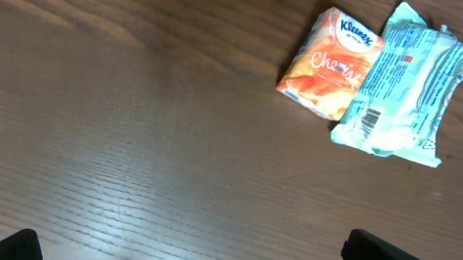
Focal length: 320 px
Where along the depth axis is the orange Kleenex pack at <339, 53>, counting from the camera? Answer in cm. 24.0 cm
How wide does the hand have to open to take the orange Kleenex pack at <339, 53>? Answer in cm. 5.4 cm
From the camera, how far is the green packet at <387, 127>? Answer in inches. 9.8 in
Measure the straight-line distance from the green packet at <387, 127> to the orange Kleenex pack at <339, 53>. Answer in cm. 7.1 cm
